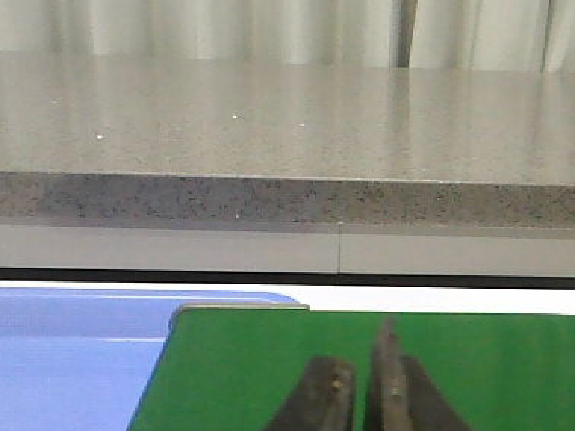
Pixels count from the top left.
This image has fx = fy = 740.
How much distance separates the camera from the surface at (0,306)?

approx. 52.7 centimeters

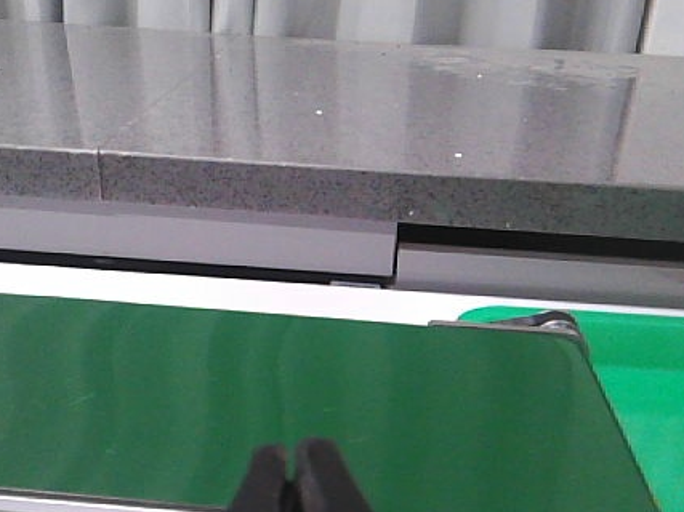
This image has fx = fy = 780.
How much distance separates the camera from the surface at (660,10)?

approx. 93.8 centimeters

